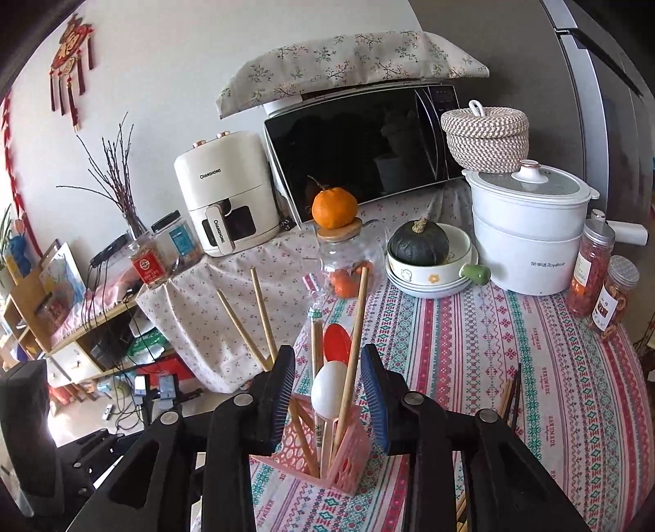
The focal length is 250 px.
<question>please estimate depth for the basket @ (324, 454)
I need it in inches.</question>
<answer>7.6</answer>
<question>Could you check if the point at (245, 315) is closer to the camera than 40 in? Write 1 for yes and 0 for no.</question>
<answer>1</answer>
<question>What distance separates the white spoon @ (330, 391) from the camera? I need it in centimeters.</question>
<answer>17.9</answer>
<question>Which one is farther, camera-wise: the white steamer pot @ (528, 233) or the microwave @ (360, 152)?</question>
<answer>microwave</answer>
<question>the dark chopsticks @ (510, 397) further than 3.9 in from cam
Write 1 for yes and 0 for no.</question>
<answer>1</answer>
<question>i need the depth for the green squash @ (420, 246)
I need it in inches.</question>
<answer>14.7</answer>
